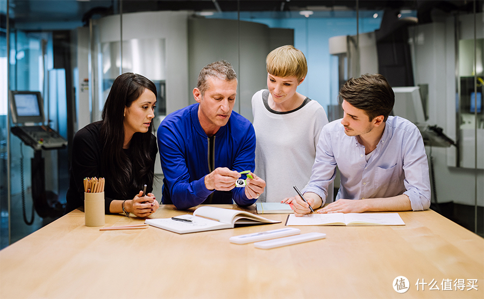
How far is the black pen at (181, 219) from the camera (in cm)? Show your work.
Edges: (171, 218), (192, 221)
Real size parallel to the image plane ~ 10.3 cm
Apparent size = sqrt((192 - 171)**2 + (221 - 218)**2) = 21 px
Focal length ~ 380 px
Depth = focal length * real size / apparent size = 380 * 10.3 / 21 = 186.4 cm
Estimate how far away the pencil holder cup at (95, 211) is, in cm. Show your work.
Edges: (94, 192), (95, 226)
Real size parallel to the image plane ~ 15.8 cm
Apparent size = sqrt((95 - 94)**2 + (226 - 192)**2) = 34 px
Depth = focal length * real size / apparent size = 380 * 15.8 / 34 = 176.6 cm
